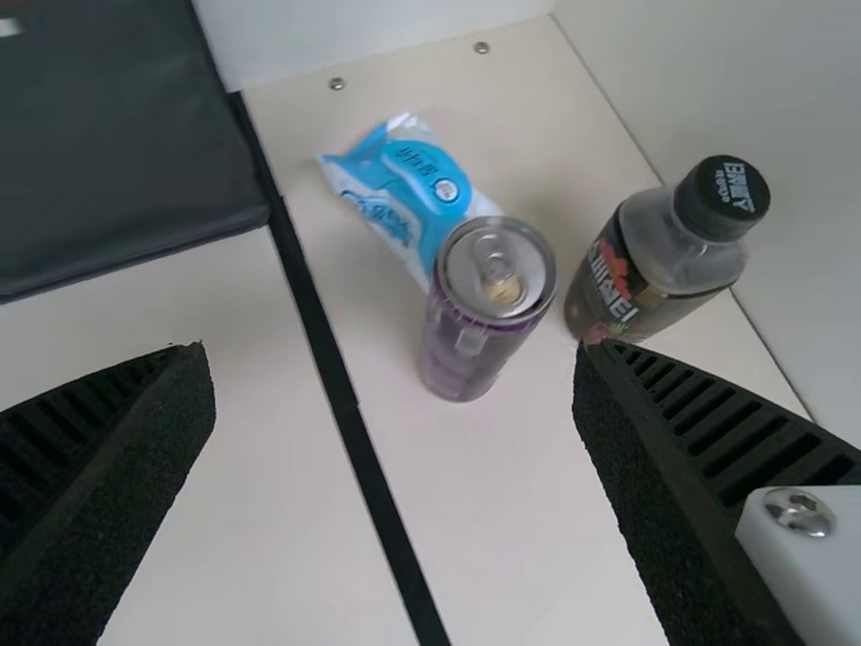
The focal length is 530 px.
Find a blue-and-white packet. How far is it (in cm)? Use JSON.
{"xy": [410, 187], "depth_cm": 34.9}
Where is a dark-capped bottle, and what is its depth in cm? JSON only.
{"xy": [658, 257], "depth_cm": 27.3}
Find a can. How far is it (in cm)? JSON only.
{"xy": [486, 310], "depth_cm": 23.2}
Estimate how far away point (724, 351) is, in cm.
39.5
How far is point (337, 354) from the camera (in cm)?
37.2
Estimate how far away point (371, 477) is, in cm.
34.4
